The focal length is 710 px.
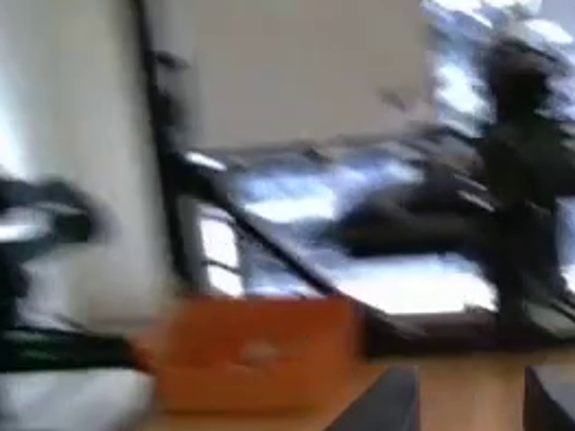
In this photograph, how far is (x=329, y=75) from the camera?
3252 millimetres

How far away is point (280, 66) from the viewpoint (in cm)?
330.8

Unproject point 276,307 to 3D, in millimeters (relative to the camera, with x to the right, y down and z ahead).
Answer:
(-8, 97, 764)

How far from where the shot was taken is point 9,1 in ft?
10.11

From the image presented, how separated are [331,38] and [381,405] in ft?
10.63

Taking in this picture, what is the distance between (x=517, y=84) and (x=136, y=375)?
0.53 meters

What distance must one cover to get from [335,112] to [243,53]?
48.5 centimetres

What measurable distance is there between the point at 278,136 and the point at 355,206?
2195 mm

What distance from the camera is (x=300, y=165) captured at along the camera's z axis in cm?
335.9

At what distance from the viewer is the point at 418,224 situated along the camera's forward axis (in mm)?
1147

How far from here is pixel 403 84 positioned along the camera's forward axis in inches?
124.70

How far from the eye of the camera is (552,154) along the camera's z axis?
0.54 metres

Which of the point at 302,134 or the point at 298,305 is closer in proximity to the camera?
the point at 298,305

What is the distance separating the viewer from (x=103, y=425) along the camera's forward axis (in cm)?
70.5

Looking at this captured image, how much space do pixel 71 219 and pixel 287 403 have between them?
41.1 cm

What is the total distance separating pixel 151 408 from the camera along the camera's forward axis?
72.8cm

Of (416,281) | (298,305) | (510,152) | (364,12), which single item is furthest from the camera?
(364,12)

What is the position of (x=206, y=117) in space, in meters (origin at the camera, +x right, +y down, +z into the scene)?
(-0.350, -0.448, 3.466)

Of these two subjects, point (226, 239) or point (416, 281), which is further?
point (416, 281)

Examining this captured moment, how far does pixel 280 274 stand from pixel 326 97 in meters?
2.54

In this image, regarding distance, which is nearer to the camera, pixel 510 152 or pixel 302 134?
pixel 510 152

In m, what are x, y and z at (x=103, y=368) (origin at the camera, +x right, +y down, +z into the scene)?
(-0.207, 0.179, 0.867)

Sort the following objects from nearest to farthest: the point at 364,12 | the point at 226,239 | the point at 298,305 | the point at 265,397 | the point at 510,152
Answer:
the point at 510,152, the point at 265,397, the point at 298,305, the point at 226,239, the point at 364,12
